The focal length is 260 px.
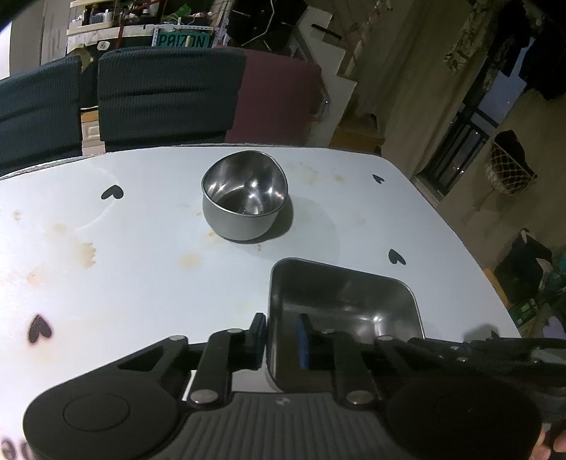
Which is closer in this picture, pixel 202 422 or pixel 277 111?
pixel 202 422

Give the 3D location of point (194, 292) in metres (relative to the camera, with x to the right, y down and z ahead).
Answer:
(-0.073, 0.028, 0.208)

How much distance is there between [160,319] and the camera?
0.185 metres

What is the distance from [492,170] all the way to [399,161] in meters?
1.232

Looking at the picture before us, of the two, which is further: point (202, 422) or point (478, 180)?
point (478, 180)

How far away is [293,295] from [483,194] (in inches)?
85.02

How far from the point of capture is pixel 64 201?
0.216m

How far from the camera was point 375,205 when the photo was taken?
1.237ft

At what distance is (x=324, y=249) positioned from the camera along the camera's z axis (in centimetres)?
28.5

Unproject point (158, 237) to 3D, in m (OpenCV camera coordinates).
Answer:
(-0.118, -0.020, 0.230)

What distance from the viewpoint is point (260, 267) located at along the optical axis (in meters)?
0.244

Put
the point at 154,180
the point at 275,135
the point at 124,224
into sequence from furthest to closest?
the point at 275,135, the point at 154,180, the point at 124,224

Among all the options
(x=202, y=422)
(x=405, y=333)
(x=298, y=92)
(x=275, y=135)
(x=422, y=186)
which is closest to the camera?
(x=202, y=422)

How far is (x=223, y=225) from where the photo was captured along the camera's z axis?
0.231 m

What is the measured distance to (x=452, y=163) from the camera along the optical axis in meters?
1.926

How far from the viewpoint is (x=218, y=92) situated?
57.5cm

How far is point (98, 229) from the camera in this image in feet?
0.696

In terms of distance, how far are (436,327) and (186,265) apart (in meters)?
0.275

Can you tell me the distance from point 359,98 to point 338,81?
55.0cm

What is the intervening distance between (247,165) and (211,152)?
9.4 cm

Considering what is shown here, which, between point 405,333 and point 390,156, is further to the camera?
point 390,156

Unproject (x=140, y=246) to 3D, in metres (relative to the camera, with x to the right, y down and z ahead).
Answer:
(-0.131, -0.012, 0.218)

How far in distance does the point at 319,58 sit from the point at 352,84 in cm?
41.5
